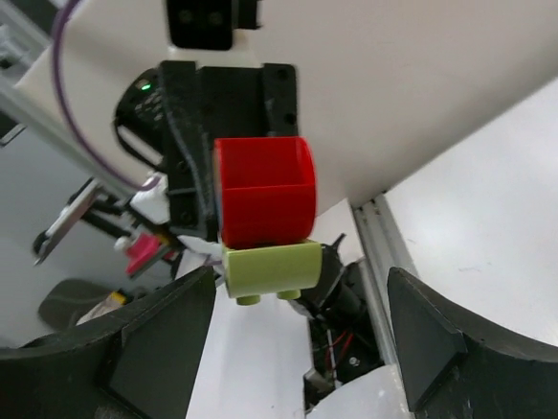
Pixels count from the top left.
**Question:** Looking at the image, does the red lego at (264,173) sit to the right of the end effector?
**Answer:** No.

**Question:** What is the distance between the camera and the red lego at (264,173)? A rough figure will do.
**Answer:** 13 cm.

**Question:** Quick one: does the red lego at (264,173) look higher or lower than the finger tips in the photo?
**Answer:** Higher.

